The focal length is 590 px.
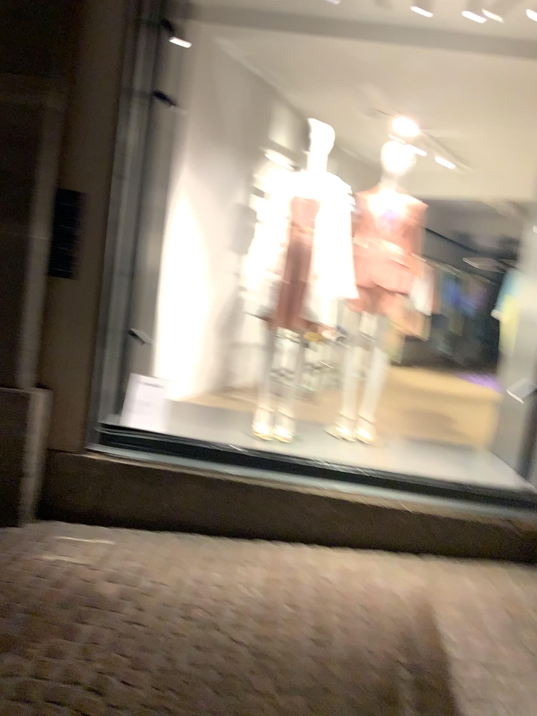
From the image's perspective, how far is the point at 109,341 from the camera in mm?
3143

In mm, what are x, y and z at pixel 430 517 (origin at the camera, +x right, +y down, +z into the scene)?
(848, 869, 3082)

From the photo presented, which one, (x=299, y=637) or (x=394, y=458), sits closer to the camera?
(x=299, y=637)

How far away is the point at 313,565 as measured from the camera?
8.81 feet

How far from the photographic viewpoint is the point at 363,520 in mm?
3102

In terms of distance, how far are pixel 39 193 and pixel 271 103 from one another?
1444mm

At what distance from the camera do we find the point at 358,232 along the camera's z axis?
11.4 ft

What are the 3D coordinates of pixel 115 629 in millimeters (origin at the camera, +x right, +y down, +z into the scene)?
(-580, 1059, 2252)

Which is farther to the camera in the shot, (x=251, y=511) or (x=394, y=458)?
(x=394, y=458)

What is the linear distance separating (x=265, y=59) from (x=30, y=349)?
285cm

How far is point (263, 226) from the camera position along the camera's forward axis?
135 inches

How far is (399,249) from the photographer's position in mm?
3518

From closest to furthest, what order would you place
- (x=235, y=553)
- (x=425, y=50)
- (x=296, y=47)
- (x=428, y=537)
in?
(x=235, y=553) < (x=428, y=537) < (x=425, y=50) < (x=296, y=47)

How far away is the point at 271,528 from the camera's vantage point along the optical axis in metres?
3.11

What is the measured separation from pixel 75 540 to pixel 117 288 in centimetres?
129

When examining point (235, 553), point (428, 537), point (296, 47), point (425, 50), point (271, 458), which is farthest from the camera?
point (296, 47)

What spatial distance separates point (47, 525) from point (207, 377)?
5.23 feet

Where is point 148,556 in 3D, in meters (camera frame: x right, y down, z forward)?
(-0.56, 0.97, 2.78)

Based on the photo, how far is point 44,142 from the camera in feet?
9.67

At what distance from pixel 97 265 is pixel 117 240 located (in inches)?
6.5

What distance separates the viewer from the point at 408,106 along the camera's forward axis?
179 inches

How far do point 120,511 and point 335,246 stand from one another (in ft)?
6.23

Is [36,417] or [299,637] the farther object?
[36,417]
